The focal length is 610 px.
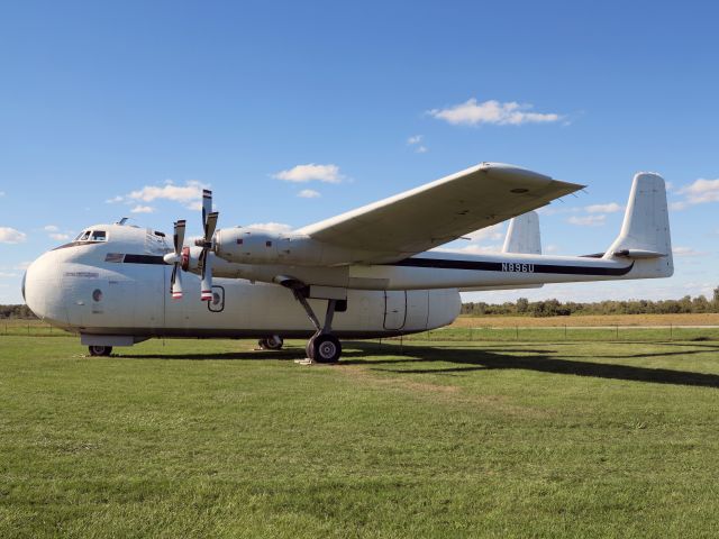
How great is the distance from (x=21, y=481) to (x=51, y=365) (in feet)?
36.6

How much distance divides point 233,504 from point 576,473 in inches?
135

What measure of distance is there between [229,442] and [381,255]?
37.6 feet

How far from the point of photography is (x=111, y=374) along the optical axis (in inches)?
539

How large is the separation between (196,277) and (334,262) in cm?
515

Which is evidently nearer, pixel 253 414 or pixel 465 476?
pixel 465 476

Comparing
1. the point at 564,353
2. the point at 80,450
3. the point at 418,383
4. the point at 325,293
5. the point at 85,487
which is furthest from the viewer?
the point at 564,353

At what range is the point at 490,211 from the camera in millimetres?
14945

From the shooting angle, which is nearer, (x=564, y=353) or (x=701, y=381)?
(x=701, y=381)

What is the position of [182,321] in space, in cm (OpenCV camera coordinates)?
(-576, 170, 1983)

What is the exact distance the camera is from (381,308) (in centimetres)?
2222

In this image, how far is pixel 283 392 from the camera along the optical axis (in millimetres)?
11352

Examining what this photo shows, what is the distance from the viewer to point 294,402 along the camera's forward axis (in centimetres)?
1016

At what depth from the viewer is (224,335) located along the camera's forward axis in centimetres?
2078

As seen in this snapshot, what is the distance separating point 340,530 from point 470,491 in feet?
4.70

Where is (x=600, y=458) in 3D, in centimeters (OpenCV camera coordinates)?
(266, 209, 673)

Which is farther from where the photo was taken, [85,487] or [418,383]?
[418,383]

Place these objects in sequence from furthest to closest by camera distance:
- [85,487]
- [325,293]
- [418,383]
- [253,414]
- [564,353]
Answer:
[564,353]
[325,293]
[418,383]
[253,414]
[85,487]

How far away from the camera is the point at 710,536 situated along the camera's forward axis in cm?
450

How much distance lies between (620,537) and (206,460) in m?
3.96

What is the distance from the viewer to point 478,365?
1781 cm

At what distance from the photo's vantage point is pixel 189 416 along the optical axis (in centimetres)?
879

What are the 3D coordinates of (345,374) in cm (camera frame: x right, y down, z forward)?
(-35, 261, 1510)
